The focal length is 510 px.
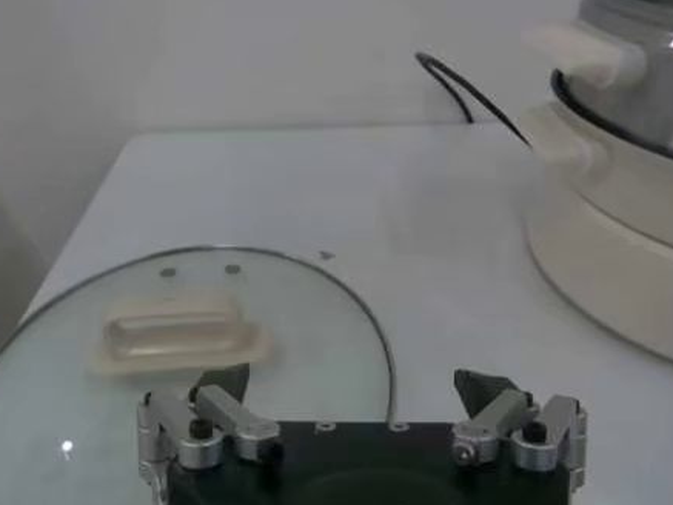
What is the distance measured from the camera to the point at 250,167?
57.4 cm

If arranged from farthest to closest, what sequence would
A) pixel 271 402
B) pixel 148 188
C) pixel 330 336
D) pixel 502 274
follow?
pixel 148 188 → pixel 502 274 → pixel 330 336 → pixel 271 402

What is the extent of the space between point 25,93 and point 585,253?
0.63 meters

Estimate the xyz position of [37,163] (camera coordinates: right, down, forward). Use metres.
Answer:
(-0.390, -0.115, 0.649)

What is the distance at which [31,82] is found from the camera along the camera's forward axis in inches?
23.21

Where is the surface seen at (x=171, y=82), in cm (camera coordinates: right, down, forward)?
(-19.8, -20.4, 60.4)

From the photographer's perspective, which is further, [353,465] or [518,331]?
[518,331]

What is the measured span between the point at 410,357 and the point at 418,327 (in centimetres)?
3.1

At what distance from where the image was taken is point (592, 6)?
334 mm

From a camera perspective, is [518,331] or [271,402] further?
[518,331]

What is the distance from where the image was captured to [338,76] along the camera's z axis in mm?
612

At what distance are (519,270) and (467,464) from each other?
324mm

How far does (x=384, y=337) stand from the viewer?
1.193ft

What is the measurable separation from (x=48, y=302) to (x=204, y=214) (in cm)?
16.4

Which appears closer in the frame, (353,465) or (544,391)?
(353,465)

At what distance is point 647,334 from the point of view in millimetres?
354

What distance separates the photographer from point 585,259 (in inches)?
14.61

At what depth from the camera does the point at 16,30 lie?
1.821 ft

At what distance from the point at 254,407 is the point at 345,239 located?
0.643 ft

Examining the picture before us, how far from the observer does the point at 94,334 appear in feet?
1.18

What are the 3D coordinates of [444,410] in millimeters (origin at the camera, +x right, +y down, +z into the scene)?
(69, 102, 327)

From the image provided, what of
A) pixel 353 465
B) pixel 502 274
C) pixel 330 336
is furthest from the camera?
pixel 502 274

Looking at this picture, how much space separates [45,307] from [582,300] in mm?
412
